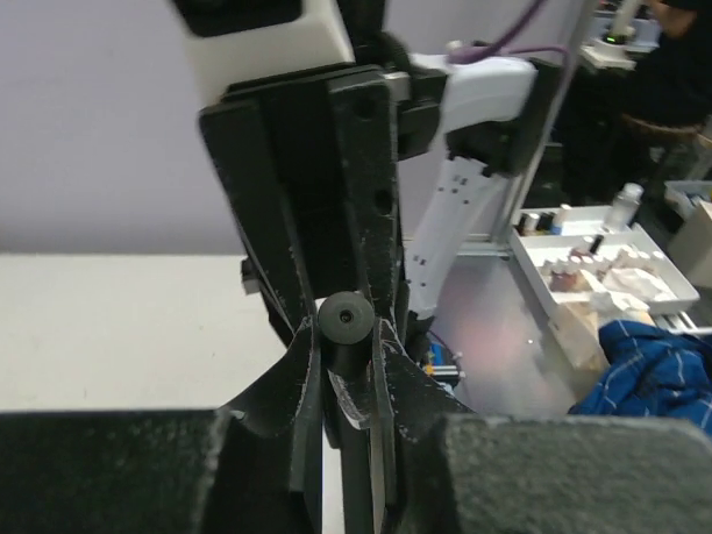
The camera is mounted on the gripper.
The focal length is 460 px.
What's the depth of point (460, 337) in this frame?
About 734 mm.
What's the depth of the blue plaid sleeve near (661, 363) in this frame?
About 585 mm.
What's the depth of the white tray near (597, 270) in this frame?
About 792 mm.
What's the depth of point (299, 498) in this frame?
About 64 mm.
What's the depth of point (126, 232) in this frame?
About 852 mm.
